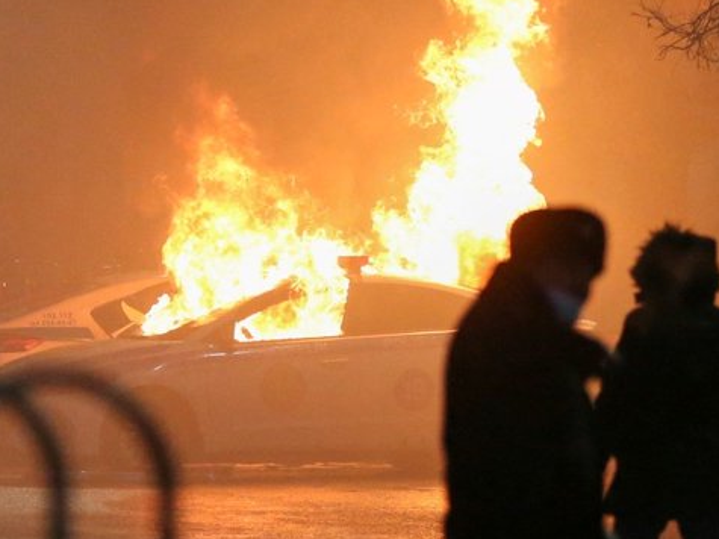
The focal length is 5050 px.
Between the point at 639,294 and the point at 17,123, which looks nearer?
the point at 639,294

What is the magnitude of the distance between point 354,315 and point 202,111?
30062 mm

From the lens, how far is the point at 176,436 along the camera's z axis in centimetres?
3584

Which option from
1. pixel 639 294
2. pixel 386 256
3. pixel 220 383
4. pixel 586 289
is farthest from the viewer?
pixel 386 256

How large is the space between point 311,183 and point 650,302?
141 ft

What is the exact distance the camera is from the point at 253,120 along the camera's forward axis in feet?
211

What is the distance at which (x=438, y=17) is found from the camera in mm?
60259

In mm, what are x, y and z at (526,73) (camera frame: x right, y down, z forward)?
(2019, -2377, 61242)

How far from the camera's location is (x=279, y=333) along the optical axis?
3710 centimetres

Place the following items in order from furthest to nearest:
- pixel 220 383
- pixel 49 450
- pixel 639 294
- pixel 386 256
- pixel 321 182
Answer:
1. pixel 321 182
2. pixel 386 256
3. pixel 220 383
4. pixel 639 294
5. pixel 49 450

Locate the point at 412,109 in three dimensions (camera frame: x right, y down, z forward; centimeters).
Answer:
(63, -190, 6022)

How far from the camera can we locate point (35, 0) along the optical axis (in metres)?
71.2

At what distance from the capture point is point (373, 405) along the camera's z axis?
36.5 metres

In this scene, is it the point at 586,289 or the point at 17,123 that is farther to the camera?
the point at 17,123

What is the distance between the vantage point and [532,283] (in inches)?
446

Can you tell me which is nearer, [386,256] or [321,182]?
[386,256]

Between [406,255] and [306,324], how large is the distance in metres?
13.6

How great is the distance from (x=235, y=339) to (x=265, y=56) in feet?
95.6

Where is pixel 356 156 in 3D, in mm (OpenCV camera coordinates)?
(-37, -1372, 61463)

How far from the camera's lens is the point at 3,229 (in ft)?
259

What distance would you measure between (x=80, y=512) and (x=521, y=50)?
26819 millimetres

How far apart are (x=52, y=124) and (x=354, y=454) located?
39071 millimetres

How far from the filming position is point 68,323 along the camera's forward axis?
40.5 m
